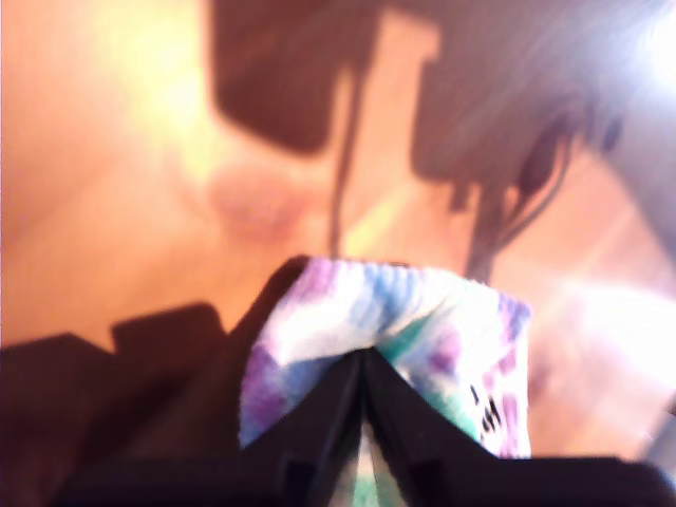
Q1. Say how much deeper point (338, 69) sits than point (333, 445). [mm]
A1. 22 millimeters

Q2. How far back from the lens is point (318, 116) in mm?
A2. 110 millimeters

Q3. Q: distance between point (113, 349) and point (654, 372) in mm?
A3. 286 millimeters

Q4. Find the depth of point (549, 42). [mm]
A4. 147 millimeters

Q5. Work out how far point (113, 349) is from the camera's viewpoint. [mm]
A5. 99 millimeters

Q6. From this vantage point, how far off is point (654, 372) in mm?
A6. 274 millimeters

Q7. Tell me the distance between point (318, 116) and point (333, 445). [mm]
A7. 71 millimeters

Q8. Say whether point (94, 417) is located less than 130 millimeters from the camera that shot this. True or false?
A8. true

